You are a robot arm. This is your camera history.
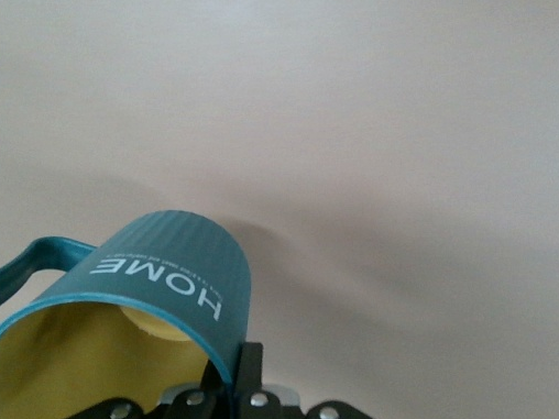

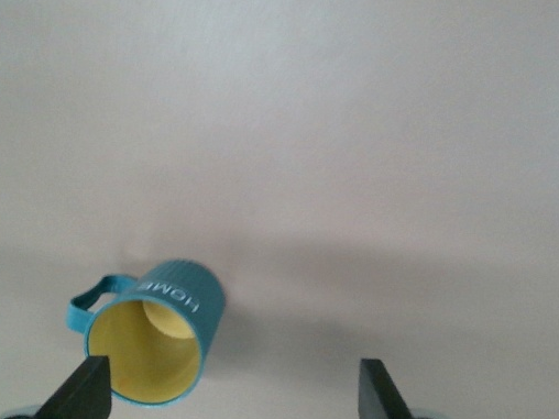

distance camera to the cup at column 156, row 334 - 371 mm
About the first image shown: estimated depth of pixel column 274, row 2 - 258 mm
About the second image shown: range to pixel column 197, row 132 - 360 mm
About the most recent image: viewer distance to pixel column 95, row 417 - 134 mm
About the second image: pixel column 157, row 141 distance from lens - 362 mm
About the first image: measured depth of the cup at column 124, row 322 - 214 mm
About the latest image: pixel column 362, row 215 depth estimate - 364 mm
